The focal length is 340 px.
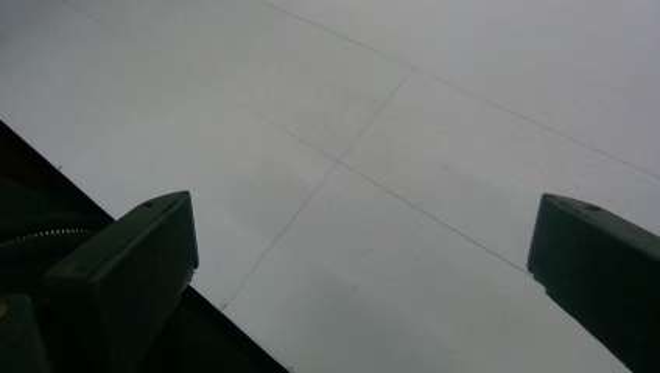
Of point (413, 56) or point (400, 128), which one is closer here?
point (400, 128)

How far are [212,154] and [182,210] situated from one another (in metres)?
0.15

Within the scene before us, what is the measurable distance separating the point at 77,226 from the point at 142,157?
0.06 meters

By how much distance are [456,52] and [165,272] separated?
242mm

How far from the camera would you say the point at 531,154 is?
0.675 feet

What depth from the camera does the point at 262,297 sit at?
0.18 metres

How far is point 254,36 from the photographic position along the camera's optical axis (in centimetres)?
26.8

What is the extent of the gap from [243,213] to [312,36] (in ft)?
0.49

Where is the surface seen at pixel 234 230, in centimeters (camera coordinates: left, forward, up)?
(5.6, 20.0, -2.7)

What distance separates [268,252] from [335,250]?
0.125 ft

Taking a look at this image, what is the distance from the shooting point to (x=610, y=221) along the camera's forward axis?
0.07m

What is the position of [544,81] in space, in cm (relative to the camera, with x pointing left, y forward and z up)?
(-14.6, 22.8, 7.1)

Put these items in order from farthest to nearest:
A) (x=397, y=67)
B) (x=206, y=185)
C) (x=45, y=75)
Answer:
(x=45, y=75) > (x=397, y=67) > (x=206, y=185)

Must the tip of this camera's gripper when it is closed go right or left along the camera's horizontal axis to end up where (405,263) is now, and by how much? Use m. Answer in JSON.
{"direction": "right", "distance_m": 0.033}

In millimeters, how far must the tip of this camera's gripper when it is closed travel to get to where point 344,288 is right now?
84

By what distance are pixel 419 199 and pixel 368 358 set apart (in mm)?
90

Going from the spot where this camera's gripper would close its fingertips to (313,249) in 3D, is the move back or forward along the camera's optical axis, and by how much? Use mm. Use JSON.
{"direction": "forward", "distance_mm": 79}

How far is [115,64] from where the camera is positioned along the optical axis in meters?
0.27

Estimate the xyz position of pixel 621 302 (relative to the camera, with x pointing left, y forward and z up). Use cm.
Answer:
(-5.9, 6.8, -2.3)

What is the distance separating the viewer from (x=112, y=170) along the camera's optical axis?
0.737ft

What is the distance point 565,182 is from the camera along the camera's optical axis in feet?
0.64

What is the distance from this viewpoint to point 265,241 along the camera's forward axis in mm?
196

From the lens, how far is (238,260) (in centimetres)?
19.3

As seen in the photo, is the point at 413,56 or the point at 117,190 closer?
the point at 117,190

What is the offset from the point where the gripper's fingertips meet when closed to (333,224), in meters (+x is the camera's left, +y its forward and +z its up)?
(0.006, 0.085, -0.016)

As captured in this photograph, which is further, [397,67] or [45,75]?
[45,75]

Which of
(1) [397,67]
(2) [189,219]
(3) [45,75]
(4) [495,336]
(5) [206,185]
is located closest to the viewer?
(2) [189,219]
